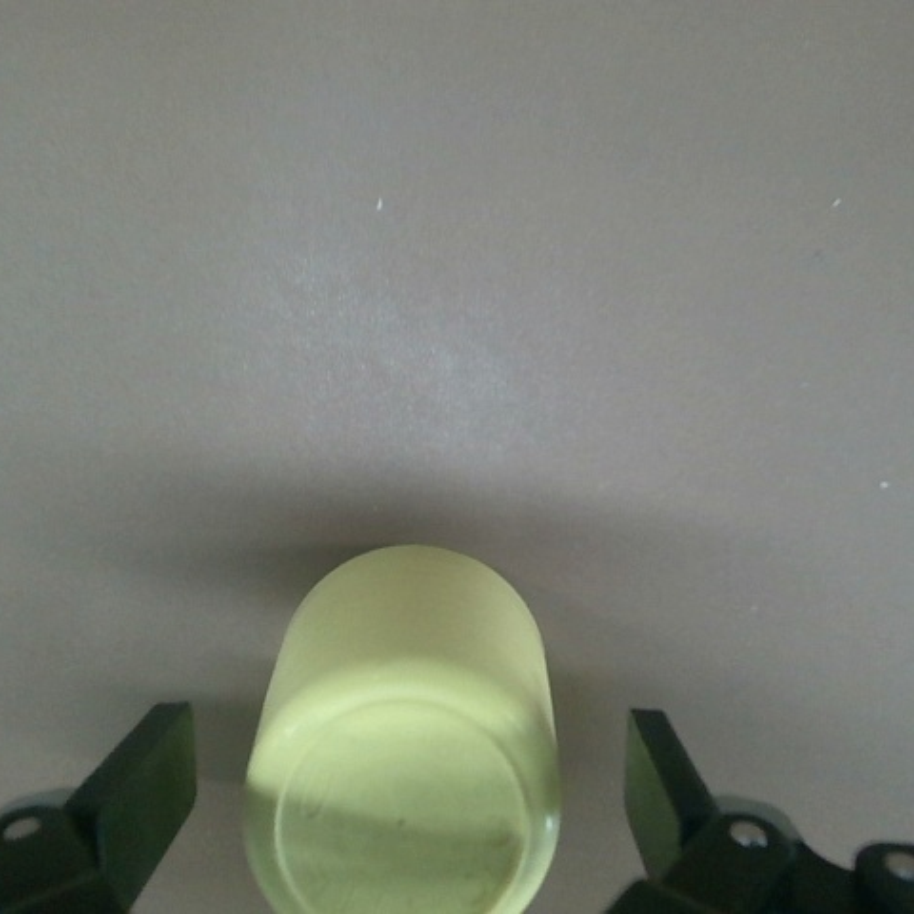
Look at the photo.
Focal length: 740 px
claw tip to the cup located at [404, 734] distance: 4.1cm.
